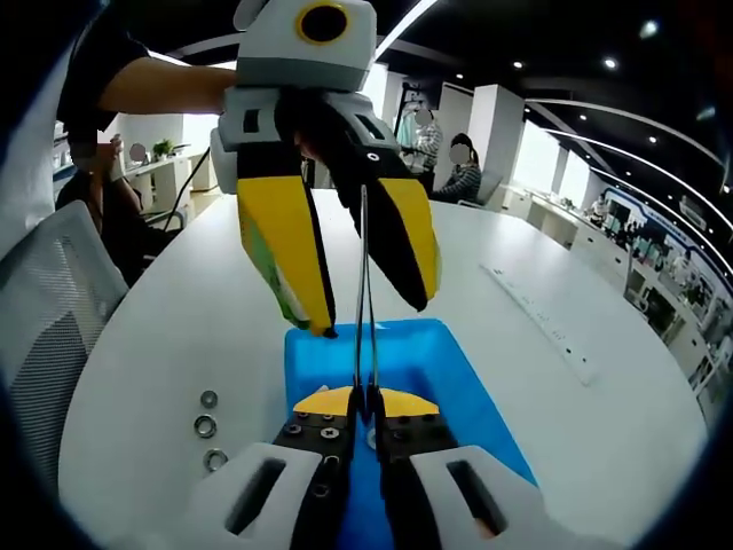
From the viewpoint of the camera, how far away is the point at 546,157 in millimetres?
3853

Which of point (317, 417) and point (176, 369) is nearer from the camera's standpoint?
point (317, 417)

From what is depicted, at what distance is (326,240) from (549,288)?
444 mm

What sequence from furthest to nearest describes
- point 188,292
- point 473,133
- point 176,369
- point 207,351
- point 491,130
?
point 473,133
point 491,130
point 188,292
point 207,351
point 176,369

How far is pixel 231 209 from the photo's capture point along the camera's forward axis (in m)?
0.496

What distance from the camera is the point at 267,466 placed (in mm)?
47

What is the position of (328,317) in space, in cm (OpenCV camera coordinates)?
(-1.2, 1.1, 7.0)

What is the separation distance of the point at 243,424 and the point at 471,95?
539.7 centimetres

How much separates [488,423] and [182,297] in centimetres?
32.6

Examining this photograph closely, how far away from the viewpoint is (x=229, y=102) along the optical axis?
0.076 meters

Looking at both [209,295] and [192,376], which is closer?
[192,376]

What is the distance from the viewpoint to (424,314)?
274mm

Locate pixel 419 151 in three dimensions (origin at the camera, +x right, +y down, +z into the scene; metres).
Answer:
(0.403, -1.005, 1.677)

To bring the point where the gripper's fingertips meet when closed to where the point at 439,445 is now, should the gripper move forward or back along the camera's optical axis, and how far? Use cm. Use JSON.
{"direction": "back", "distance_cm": 6.5}

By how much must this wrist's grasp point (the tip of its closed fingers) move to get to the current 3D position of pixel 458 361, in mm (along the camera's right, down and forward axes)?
(61, -3, 34)

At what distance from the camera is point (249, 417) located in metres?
0.141

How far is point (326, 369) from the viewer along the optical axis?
17.8 cm

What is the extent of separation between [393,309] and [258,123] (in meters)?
0.233

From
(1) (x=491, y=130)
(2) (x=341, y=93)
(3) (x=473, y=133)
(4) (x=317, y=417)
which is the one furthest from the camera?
(3) (x=473, y=133)

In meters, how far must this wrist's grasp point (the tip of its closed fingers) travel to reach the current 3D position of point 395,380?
0.071

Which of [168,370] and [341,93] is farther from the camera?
[168,370]

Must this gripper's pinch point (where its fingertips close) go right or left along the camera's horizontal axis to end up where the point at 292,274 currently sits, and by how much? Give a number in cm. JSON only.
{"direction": "left", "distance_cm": 2.5}

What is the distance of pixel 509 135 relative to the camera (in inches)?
124.13

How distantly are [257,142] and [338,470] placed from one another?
0.107m

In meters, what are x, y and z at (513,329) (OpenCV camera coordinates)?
(0.190, 0.064, 0.270)

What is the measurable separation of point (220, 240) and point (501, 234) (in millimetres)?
702

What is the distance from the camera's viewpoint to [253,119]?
7.5 centimetres
